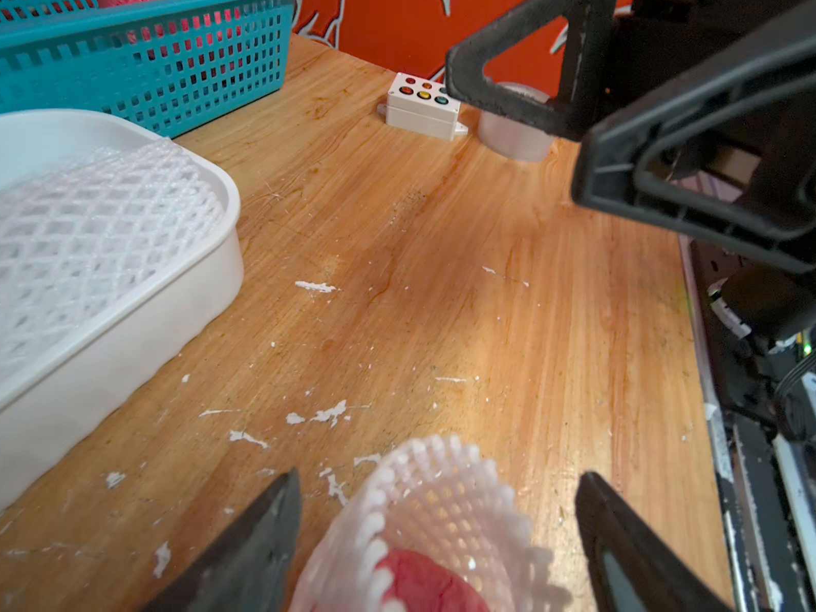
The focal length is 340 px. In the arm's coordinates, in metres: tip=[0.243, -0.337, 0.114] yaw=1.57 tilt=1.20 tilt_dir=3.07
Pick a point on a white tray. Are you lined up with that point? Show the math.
White tray: at (71, 386)
Spot straight below the gripper: (408, 546)
Gap right in the picture ~ -0.148 m
Gap up in the picture ~ 0.044 m
Picture right, in the arm's axes = (cos(yaw), sin(yaw)) = (cos(1.57), sin(1.57)) = (0.001, 1.000)
Picture up, in the arm's axes = (-sin(yaw), cos(yaw)) = (-1.000, 0.001)
Move = gap right * picture right + gap up * picture up = -0.148 * (0.001, 1.000) + 0.044 * (-1.000, 0.001) = (-0.044, -0.148) m
Goal = tip + move = (0.243, -0.337) + (-0.044, -0.148) = (0.199, -0.485) m
Distance to move = sqrt((-0.044)**2 + (-0.148)**2) = 0.154 m
Lined up (within 0.02 m)? 0.154 >= 0.02, so no
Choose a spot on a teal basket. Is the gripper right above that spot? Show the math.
Teal basket: at (167, 62)
Spot straight below the gripper: (408, 546)
Gap right in the picture ~ -0.215 m
Gap up in the picture ~ 0.283 m
Picture right, in the arm's axes = (cos(yaw), sin(yaw)) = (cos(1.57), sin(1.57)) = (0.001, 1.000)
Picture up, in the arm's axes = (-sin(yaw), cos(yaw)) = (-1.000, 0.001)
Move = gap right * picture right + gap up * picture up = -0.215 * (0.001, 1.000) + 0.283 * (-1.000, 0.001) = (-0.283, -0.215) m
Goal = tip + move = (0.243, -0.337) + (-0.283, -0.215) = (-0.040, -0.552) m
Distance to move = sqrt((-0.283)**2 + (-0.215)**2) = 0.355 m
Lined up (within 0.02 m)? 0.355 >= 0.02, so no
